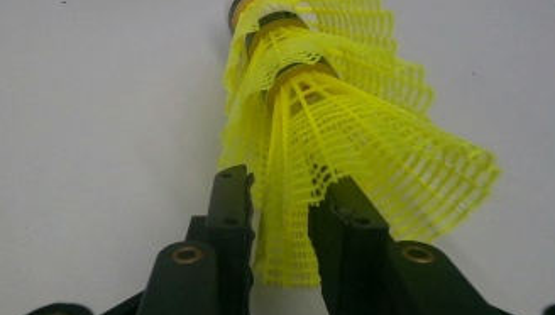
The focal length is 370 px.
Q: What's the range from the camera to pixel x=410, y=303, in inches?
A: roughly 2 in
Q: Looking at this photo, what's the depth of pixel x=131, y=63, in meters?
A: roughly 0.16 m
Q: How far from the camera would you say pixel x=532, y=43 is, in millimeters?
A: roughly 222 mm
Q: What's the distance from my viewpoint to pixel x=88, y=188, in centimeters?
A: roughly 12 cm
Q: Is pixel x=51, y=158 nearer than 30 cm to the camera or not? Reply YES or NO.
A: YES
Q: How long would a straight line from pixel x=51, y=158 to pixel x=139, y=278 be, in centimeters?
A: roughly 6 cm
